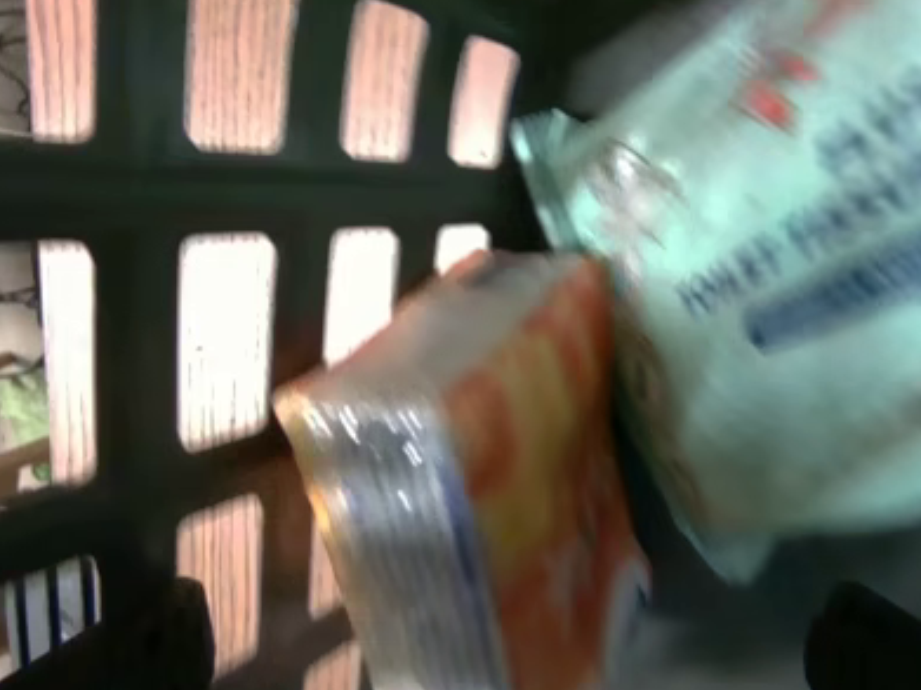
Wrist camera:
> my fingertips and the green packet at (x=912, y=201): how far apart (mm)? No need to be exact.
66 mm
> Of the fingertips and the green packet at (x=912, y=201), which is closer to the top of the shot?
the green packet at (x=912, y=201)
